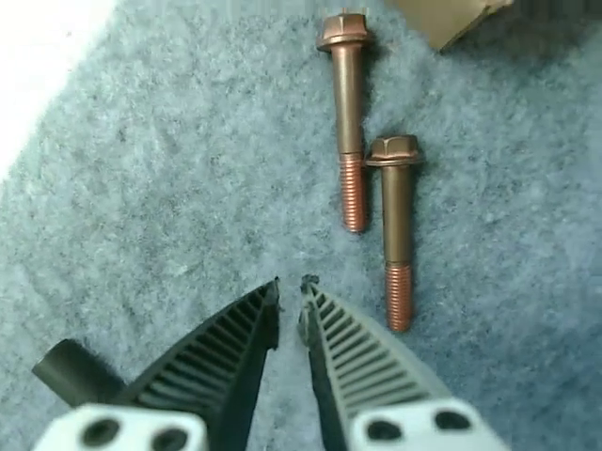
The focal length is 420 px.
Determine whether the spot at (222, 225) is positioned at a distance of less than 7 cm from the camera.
Nope
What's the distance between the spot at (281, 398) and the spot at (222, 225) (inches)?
3.1 in
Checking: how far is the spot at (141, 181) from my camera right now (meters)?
0.169 m
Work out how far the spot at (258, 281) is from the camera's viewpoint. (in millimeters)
172 mm
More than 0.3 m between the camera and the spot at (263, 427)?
Nope
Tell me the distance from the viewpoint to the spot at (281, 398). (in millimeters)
181 mm
